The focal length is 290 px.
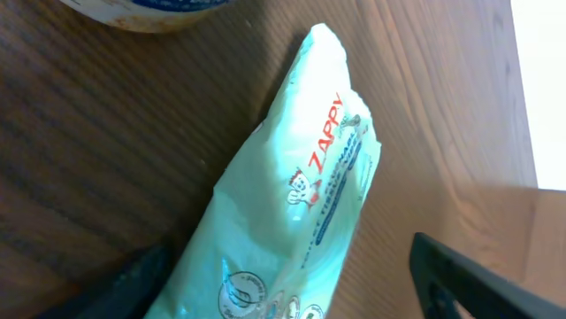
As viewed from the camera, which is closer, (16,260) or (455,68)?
(16,260)

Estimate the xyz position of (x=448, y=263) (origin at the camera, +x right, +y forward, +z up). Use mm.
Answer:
(42, 70, -26)

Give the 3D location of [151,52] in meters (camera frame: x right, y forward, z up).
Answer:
(-0.041, 0.091, 0.034)

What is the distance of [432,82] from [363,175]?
0.526 ft

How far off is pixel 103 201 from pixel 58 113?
0.027 m

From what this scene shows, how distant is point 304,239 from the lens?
0.333 feet

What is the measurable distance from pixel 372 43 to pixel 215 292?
163 millimetres

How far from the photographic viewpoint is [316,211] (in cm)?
10.5

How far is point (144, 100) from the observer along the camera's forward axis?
9.1cm

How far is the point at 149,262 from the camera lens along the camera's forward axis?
0.079 m

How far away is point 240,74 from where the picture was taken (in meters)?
0.114

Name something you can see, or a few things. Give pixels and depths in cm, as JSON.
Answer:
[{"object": "mint-green wipes pack", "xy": [301, 195], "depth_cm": 10.0}]

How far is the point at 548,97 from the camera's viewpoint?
1.648ft

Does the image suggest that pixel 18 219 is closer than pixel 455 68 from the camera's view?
Yes

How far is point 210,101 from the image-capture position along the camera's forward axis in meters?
0.106

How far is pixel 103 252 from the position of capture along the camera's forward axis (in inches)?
3.35

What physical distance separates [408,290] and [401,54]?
182 millimetres

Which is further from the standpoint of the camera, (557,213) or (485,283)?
(557,213)
